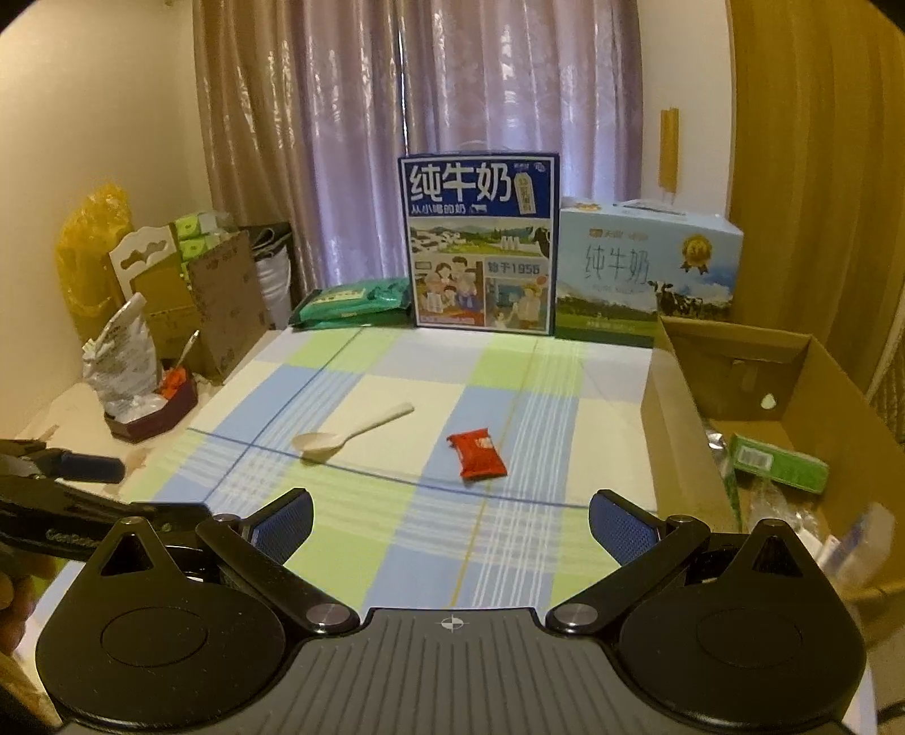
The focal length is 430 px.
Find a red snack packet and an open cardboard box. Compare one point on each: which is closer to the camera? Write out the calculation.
Red snack packet: at (477, 454), depth ≈ 42.4 cm
Open cardboard box: at (679, 418), depth ≈ 31.8 cm
Comparison: 31.8 < 42.4
Closer: open cardboard box
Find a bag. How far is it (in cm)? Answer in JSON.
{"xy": [124, 360], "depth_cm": 95.6}
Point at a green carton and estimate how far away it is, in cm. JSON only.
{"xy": [778, 461], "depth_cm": 32.7}
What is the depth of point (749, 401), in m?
0.428
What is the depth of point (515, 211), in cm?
54.6
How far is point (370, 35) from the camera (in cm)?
111.3
